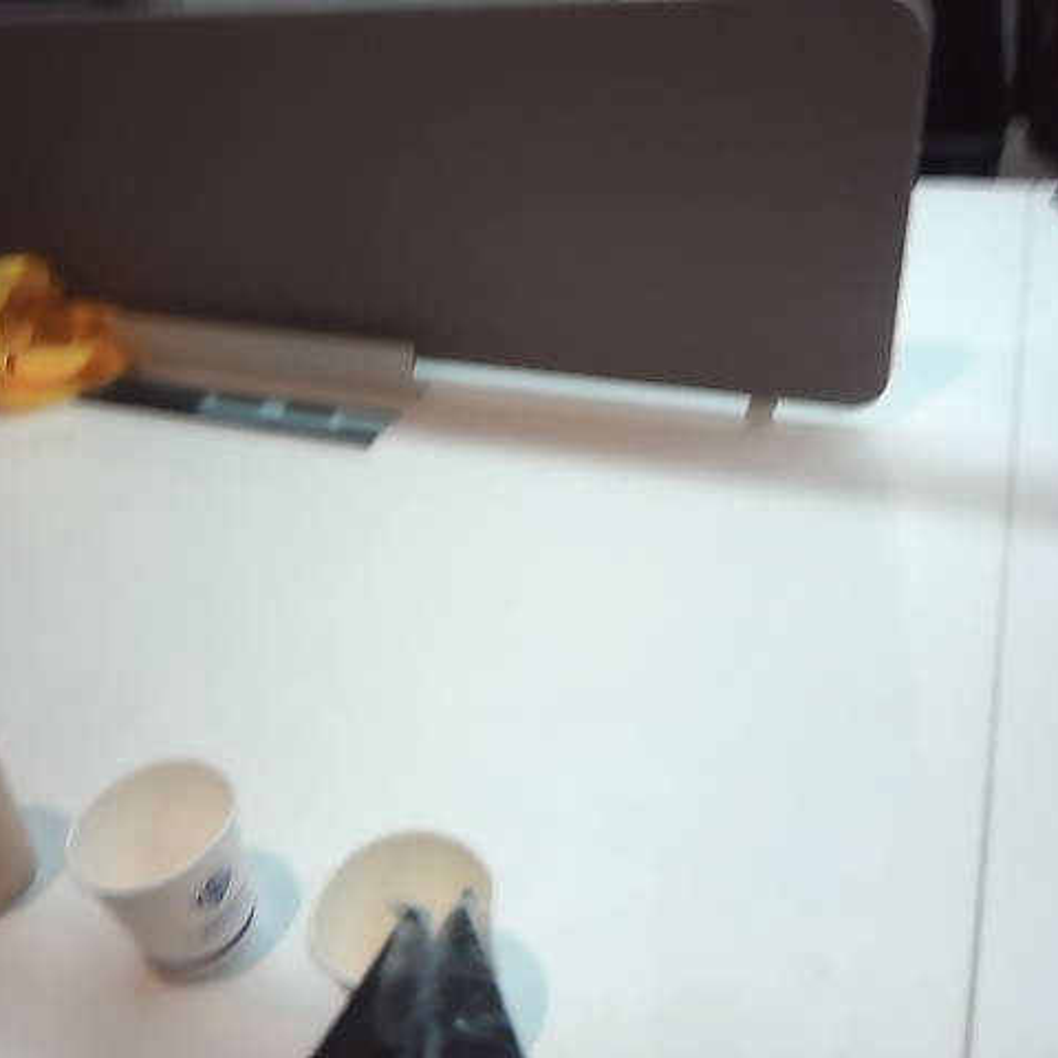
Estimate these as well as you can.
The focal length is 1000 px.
> What's the biggest dimension of the white cup located at (157, 847), in m? No need to be exact.
0.09 meters
> Tell me the distance from the viewpoint to the white cup located at (157, 847). Report lengths in m. No need to be exact.
0.46 meters
